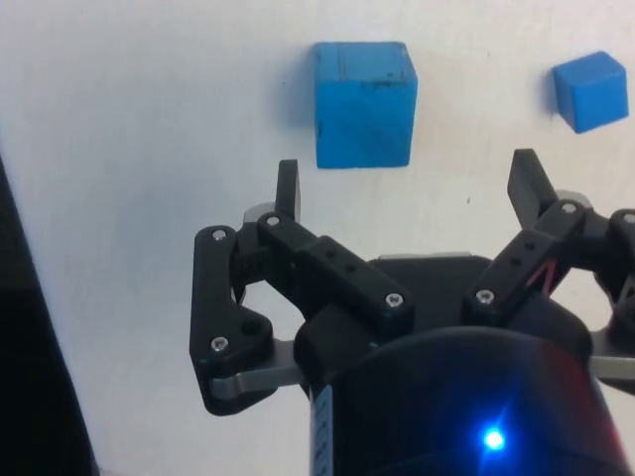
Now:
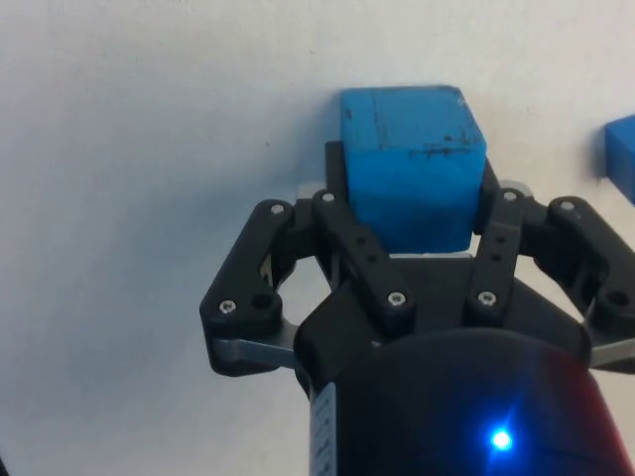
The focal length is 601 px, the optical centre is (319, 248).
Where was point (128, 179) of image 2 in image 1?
[174, 113]
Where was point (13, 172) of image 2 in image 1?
[86, 106]
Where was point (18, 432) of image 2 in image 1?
[80, 334]
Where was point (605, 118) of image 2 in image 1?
[553, 62]
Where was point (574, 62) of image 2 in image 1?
[524, 16]
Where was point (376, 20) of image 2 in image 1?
out of view
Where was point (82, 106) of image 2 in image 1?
[140, 53]
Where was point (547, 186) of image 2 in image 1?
[508, 121]
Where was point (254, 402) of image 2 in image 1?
[273, 311]
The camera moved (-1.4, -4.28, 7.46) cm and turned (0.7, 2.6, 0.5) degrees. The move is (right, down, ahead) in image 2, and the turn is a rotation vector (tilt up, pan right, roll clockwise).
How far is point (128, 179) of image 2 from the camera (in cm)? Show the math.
Match in image 1: (174, 113)
Lens distortion: small
Corrected for the turn = (174, 113) rotated by (-0.7, -2.6, -0.5) degrees = (144, 121)
Parallax in y = 121 - 179 = -58 px
Pixels from centre = 121 - 248 = -127 px
Depth = (focal length * move down - pixels from centre * move ahead) / parallax = (601 * (-4.28) - (-127) * 7.46) / (-58) = (-2572.28 - (-947.42)) / (-58) = -1624.86 / (-58) = 28.0 cm
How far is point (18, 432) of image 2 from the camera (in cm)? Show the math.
Match in image 1: (80, 334)
Lens distortion: small
Corrected for the turn = (80, 334) rotated by (-0.7, -2.6, -0.5) degrees = (48, 346)
Parallax in y = 346 - 432 = -86 px
Pixels from centre = 346 - 248 = 98 px
Depth = (focal length * move down - pixels from centre * move ahead) / parallax = (601 * (-4.28) - 98 * 7.46) / (-86) = (-2572.28 - 731.08) / (-86) = -3303.36 / (-86) = 38.4 cm
